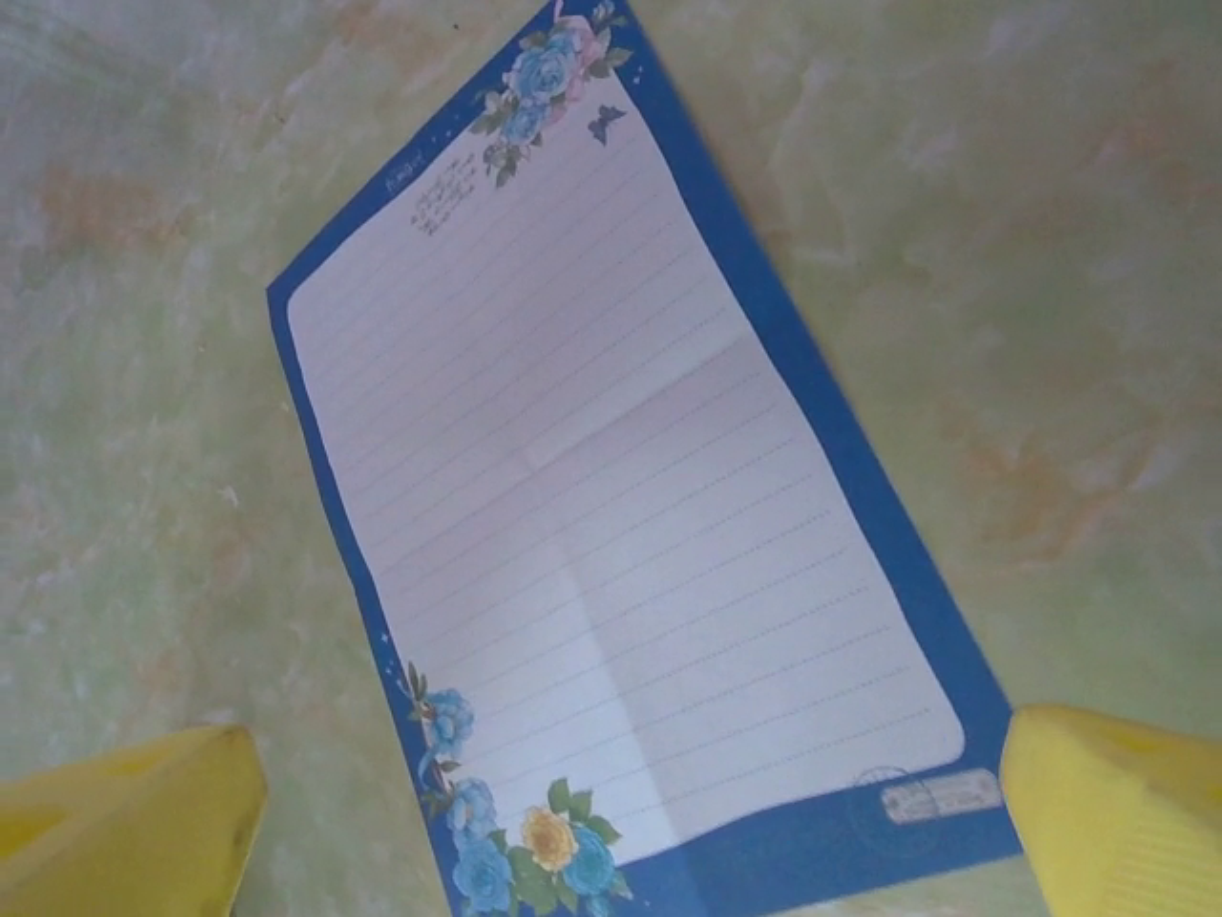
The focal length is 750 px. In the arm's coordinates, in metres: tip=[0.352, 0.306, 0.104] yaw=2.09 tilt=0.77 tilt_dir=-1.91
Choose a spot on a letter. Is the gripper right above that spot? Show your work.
Letter: at (611, 518)
Spot straight below the gripper: (840, 658)
Offset right in the picture ≈ -0.059 m
Offset up in the picture ≈ 0.035 m
Picture right, in the arm's axes = (cos(yaw), sin(yaw)) = (cos(2.09), sin(2.09)) = (-0.496, 0.868)
Picture up, in the arm's axes = (-sin(yaw), cos(yaw)) = (-0.868, -0.496)
Move = offset right × picture right + offset up × picture up = -0.059 × (-0.496, 0.868) + 0.035 × (-0.868, -0.496) = (-0.001, -0.069) m
Target = tip + move = (0.352, 0.306) + (-0.001, -0.069) = (0.351, 0.237) m
Distance to move = √((-0.001)² + (-0.069)²) = 0.069 m
Lined up (within 0.02 m)? 0.069 ≥ 0.02, so no
